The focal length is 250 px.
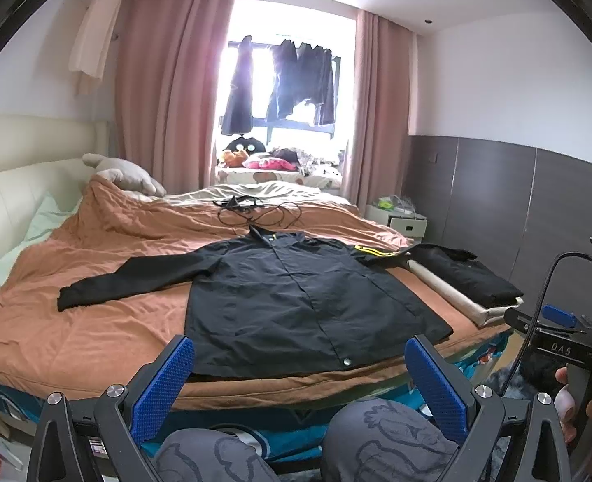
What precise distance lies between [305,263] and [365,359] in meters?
0.43

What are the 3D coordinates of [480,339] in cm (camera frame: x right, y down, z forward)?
(50.4, 25.7, 51.1)

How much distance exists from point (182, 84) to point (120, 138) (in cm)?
64.4

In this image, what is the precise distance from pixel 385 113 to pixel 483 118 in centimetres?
89.7

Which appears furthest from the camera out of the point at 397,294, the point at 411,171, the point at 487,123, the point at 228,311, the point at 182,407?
the point at 411,171

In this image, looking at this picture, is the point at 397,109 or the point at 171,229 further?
the point at 397,109

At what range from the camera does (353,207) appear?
1.56 meters

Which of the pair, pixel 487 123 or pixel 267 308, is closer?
pixel 267 308

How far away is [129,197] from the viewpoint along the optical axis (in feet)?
3.53

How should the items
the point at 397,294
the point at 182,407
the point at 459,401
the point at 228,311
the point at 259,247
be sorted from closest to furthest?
the point at 459,401, the point at 182,407, the point at 228,311, the point at 397,294, the point at 259,247

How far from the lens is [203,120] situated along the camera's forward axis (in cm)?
169.3

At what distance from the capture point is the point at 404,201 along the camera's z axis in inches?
80.84

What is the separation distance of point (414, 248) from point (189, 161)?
169.0 cm

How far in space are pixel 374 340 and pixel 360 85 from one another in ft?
6.89

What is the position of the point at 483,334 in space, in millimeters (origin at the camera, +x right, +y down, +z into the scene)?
(514, 243, 515)

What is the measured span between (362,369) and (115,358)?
445 millimetres

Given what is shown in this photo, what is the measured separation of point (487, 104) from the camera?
1.28m

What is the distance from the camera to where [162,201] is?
116.0 cm

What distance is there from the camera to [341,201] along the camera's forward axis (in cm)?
155.3

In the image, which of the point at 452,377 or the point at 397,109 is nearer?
the point at 452,377

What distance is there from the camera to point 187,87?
1543 millimetres

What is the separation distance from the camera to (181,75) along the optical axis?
1.49m

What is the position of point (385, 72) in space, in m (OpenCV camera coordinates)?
(0.798, -1.552, 1.828)
